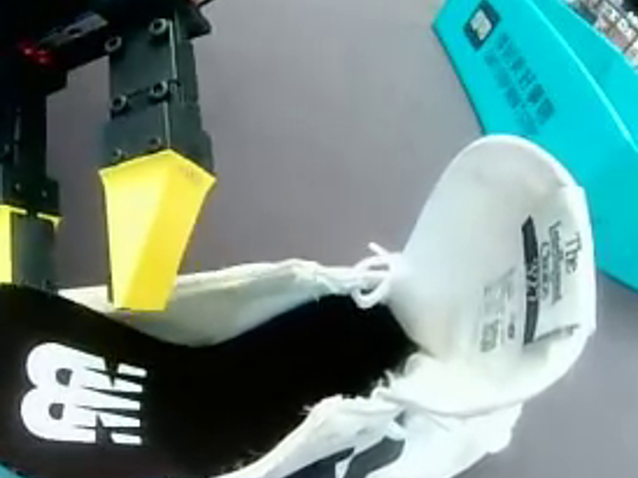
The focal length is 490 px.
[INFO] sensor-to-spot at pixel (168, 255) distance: 5.1 inches
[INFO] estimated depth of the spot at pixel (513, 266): 5.7 inches
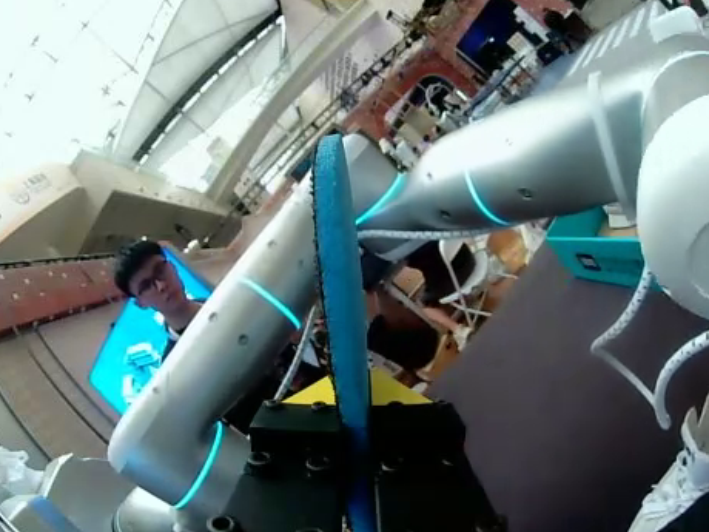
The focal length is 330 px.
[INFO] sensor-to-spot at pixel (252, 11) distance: 225.4 inches
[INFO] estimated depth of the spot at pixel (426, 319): 96.7 inches
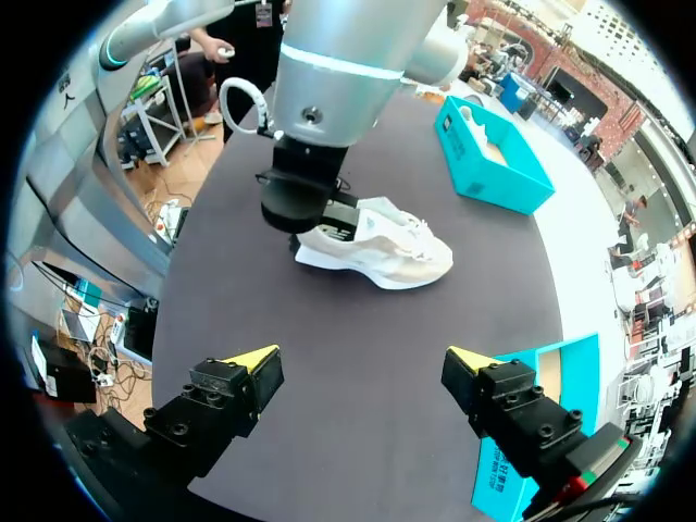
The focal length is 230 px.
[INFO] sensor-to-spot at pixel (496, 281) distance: 18.2 inches
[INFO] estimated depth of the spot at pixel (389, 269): 14.5 inches
